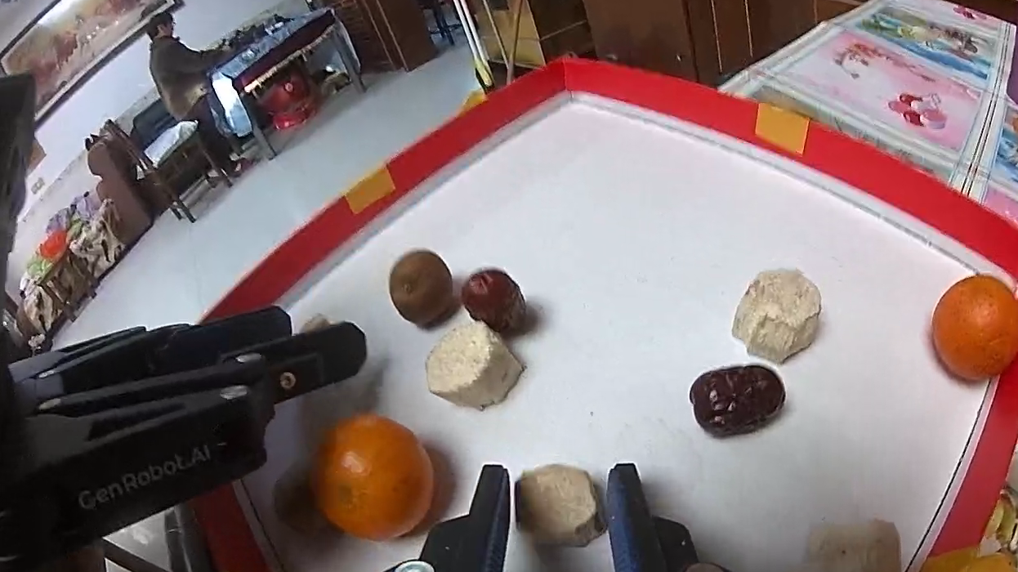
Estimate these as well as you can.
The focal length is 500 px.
**Question:** the chunk at 471,367 how wide
**Answer:** Around 28 mm, I'd say.

**Question:** the kiwi how wide
**Answer:** Around 23 mm, I'd say.

**Question:** Which is nearer in depth, the chunk at 471,367 or the kiwi?
**Answer:** The nearer one is the chunk.

